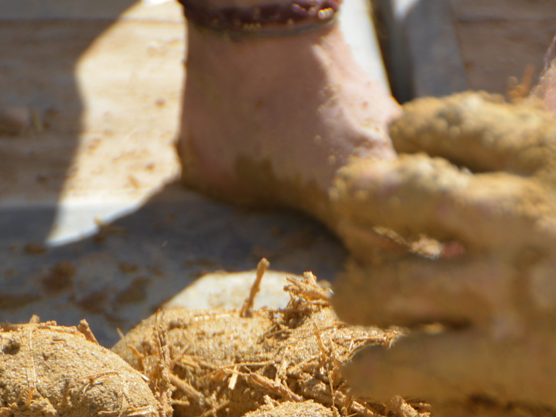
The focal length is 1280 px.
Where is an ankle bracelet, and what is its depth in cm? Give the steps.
Position in the image: (266, 16)
Opposite edges: (186, 18), (337, 12)
Size in the image = √((337 - 186)² + (18 - 12)²) = 151 px
True size ≈ 7.4 cm
Distance = focal length · true size / size in the image = 1280 · 7.4 / 151 = 62.7 cm
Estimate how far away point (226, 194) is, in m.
0.655
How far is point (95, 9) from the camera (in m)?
0.852
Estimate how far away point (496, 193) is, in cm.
26.7
